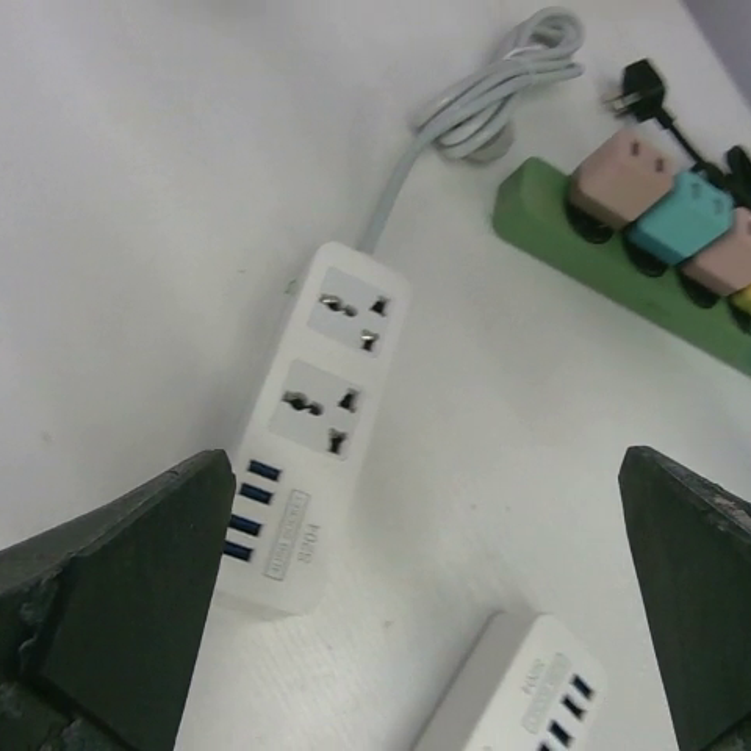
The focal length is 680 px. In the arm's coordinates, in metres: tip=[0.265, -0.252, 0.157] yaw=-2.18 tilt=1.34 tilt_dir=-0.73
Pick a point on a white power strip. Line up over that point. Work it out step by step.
White power strip: at (523, 700)
Where the gripper would land: (280, 551)
Gap right in the image ≈ 0.103 m
Gap up in the image ≈ -0.051 m
Image right, in the arm's axes = (cos(yaw), sin(yaw)) = (cos(-2.18), sin(-2.18)) = (-0.572, -0.820)
Image up, in the arm's axes = (-sin(yaw), cos(yaw)) = (0.820, -0.572)
Move = gap right × image right + gap up × image up = 0.103 × (-0.572, -0.820) + (-0.051) × (0.820, -0.572) = (-0.101, -0.055) m
Target = tip + move = (0.265, -0.252) + (-0.101, -0.055) = (0.164, -0.307) m
Distance to move = √((-0.101)² + (-0.055)²) = 0.115 m
Lined up before the move (within 0.02 m)? 0.115 ≥ 0.02, so no
